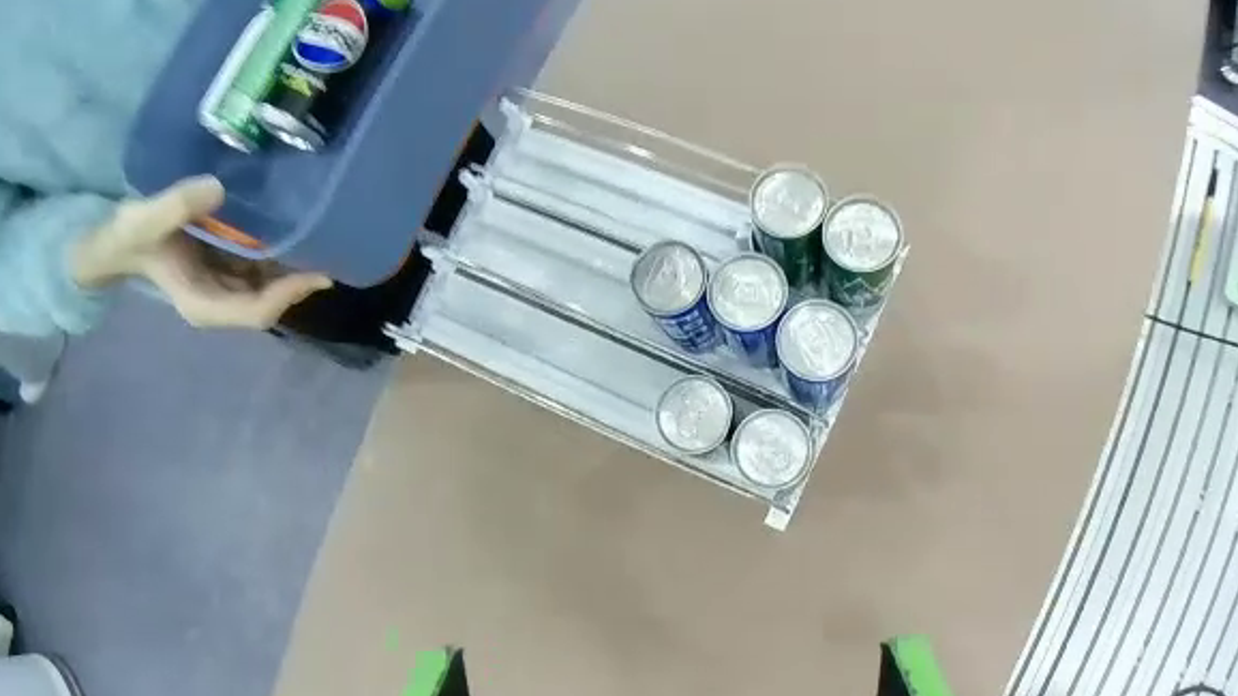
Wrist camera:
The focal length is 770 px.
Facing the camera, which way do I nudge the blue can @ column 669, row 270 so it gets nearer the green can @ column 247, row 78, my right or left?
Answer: Right.
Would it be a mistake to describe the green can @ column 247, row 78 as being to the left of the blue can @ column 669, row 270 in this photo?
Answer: No.
